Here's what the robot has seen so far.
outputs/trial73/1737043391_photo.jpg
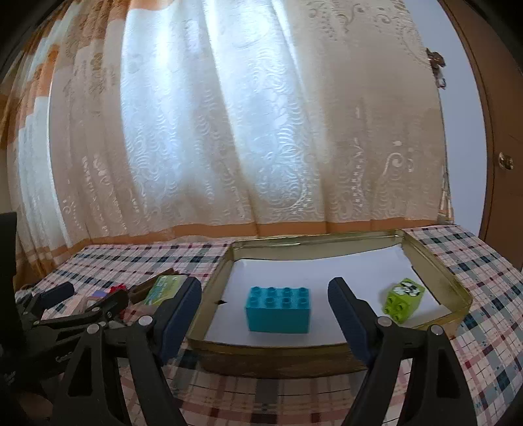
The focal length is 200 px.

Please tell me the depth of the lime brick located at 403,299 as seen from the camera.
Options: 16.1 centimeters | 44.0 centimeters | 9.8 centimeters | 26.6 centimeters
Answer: 16.1 centimeters
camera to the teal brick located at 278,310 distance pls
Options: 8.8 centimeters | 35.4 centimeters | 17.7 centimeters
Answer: 17.7 centimeters
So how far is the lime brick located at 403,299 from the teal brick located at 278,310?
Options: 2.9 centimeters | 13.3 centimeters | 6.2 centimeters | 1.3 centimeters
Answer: 13.3 centimeters
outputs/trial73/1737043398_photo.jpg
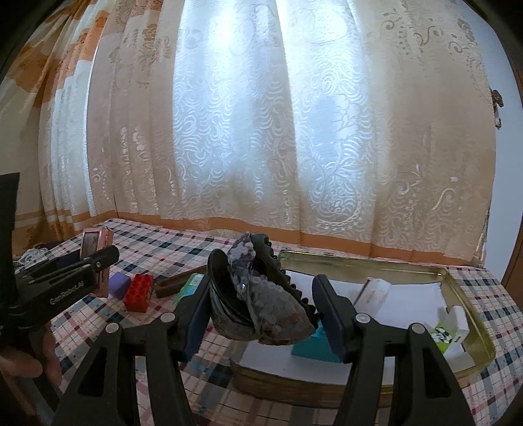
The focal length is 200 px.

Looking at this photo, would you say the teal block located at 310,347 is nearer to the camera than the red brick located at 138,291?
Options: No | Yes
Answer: Yes
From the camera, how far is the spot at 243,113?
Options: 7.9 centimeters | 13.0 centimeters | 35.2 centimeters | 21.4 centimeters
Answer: 35.2 centimeters
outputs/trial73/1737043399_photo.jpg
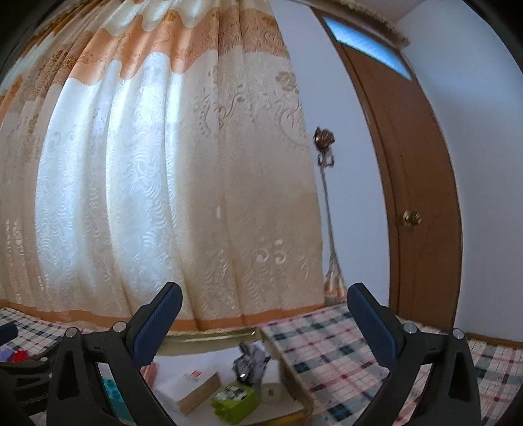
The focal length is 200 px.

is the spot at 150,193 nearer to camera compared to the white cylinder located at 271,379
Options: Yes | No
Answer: No
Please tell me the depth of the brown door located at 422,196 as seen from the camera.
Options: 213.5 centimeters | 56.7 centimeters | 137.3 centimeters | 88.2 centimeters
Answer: 56.7 centimeters
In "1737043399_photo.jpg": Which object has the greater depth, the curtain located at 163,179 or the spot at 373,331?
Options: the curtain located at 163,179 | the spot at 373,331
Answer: the curtain located at 163,179
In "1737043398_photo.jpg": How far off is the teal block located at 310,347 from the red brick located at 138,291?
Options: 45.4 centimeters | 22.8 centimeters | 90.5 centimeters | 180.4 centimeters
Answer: 22.8 centimeters
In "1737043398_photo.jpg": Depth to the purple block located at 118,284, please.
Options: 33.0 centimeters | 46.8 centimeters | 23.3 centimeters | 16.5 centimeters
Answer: 23.3 centimeters
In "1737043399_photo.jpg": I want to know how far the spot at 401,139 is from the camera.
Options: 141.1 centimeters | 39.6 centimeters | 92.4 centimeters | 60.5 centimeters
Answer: 60.5 centimeters
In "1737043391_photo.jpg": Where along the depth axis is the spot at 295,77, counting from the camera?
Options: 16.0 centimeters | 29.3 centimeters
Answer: 29.3 centimeters
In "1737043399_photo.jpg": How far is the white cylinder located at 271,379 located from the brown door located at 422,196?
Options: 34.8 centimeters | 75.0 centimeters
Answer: 75.0 centimeters
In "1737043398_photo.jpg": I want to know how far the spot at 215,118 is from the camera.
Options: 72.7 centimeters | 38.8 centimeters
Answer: 38.8 centimeters
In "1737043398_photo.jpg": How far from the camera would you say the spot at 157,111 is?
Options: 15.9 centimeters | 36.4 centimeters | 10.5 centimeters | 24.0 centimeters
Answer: 36.4 centimeters
